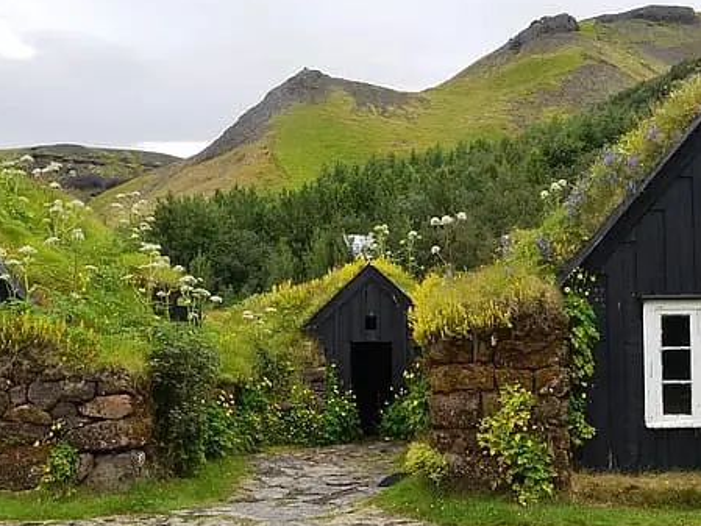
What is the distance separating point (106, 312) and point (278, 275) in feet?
105

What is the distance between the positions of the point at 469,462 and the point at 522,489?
2.42 feet

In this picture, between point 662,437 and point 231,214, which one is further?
point 231,214

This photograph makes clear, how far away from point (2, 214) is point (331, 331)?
8.20m

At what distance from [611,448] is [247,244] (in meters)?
40.1

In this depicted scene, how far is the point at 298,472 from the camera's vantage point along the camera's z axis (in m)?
18.2

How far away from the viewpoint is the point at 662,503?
45.2ft

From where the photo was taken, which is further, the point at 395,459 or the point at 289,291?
the point at 289,291

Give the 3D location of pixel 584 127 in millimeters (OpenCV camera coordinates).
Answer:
(12446, -7219, 57909)

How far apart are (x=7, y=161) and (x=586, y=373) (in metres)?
11.9

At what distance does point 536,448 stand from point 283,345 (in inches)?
406

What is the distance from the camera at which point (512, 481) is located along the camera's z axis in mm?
13607

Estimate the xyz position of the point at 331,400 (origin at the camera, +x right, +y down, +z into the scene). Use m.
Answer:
(-0.41, 2.98, 23.48)

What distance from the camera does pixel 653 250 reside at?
1444 cm

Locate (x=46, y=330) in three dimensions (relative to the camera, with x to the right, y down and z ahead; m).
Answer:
(-4.07, 0.90, 14.38)

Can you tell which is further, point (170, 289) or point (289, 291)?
point (289, 291)

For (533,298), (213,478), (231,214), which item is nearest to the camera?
(533,298)

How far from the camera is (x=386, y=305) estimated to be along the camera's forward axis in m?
24.1

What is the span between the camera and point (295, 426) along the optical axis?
74.5 ft

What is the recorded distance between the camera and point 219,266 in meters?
51.8

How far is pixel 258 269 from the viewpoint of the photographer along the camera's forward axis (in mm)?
51771

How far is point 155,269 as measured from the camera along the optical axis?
64.1ft

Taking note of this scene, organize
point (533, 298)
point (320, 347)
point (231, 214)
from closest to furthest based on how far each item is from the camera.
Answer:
1. point (533, 298)
2. point (320, 347)
3. point (231, 214)
